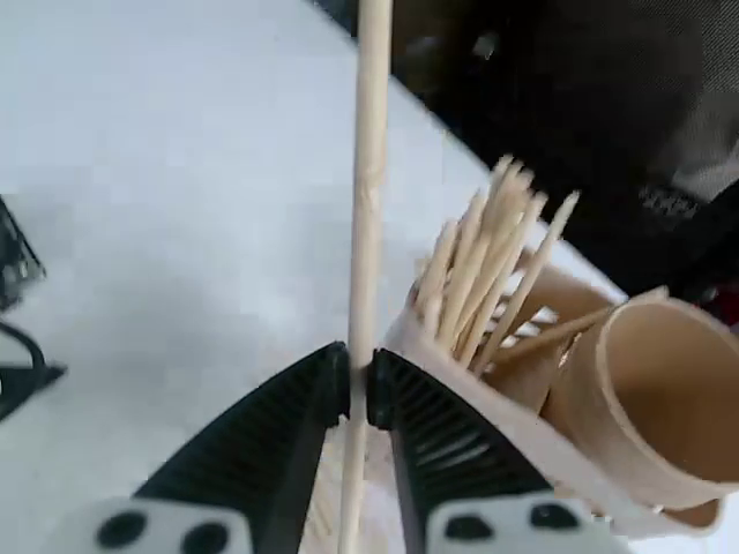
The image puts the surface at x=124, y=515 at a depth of seventy-five millimetres.
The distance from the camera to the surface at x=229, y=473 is eighty-eight millimetres.
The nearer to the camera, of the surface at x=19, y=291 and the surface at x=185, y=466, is the surface at x=185, y=466.
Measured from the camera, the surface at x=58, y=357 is two hundred ninety-three millimetres away.
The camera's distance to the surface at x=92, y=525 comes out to seventy-three millimetres.
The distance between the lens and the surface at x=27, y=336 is two hundred eighty-five millimetres.
